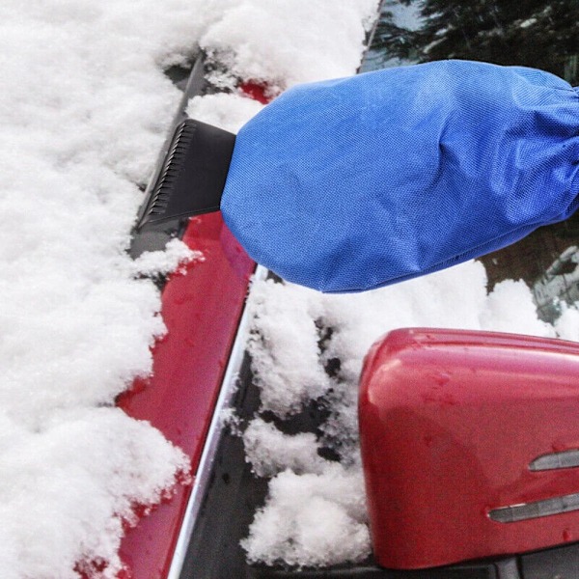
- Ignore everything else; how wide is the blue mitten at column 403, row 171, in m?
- Maybe 0.129m.
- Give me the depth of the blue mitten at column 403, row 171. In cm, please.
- 49.9cm, roughly.
